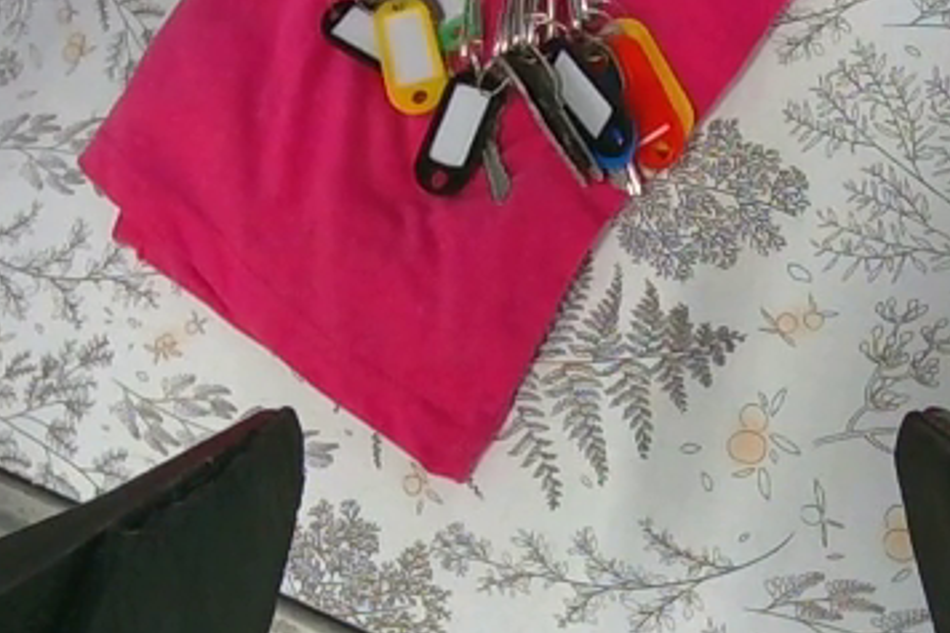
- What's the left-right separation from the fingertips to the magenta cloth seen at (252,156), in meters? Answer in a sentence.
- In the left-right direction, the magenta cloth seen at (252,156) is displaced from the claw by 0.14 m left.
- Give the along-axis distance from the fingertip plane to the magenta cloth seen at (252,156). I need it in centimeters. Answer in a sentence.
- Along where the gripper points, the separation between its tips and the magenta cloth seen at (252,156) is 22 cm.
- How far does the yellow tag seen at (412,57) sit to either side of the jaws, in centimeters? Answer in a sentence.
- I need to move sideways to line up with the yellow tag seen at (412,57), and the move is 7 cm left.
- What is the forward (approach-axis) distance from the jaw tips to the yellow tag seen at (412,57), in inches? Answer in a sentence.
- Measured along the approach axis, the fingertips are short of the yellow tag seen at (412,57) by 9 in.
